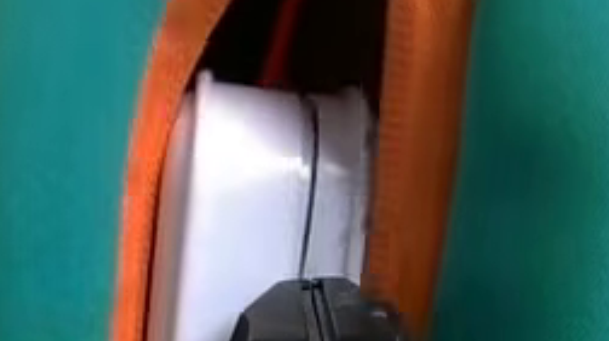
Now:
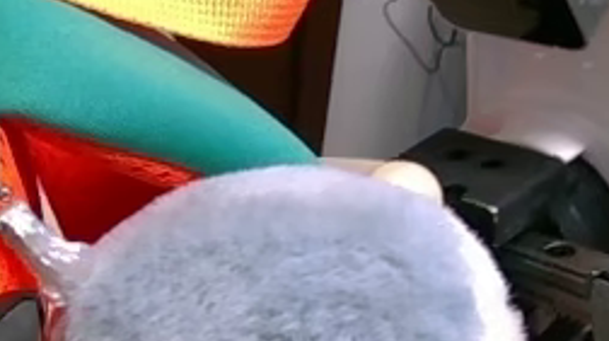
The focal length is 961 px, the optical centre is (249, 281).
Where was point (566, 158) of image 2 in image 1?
out of view
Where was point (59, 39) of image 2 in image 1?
out of view
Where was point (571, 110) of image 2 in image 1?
out of view
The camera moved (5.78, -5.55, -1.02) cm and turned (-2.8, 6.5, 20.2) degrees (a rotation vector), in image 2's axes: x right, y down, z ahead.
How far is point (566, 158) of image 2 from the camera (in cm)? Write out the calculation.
Same point in image 1: out of view, so can't triangulate
Estimated depth ≈ 23.4 cm
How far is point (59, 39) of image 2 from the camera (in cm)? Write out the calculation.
Same point in image 1: out of view, so can't triangulate
Estimated depth ≈ 14.8 cm
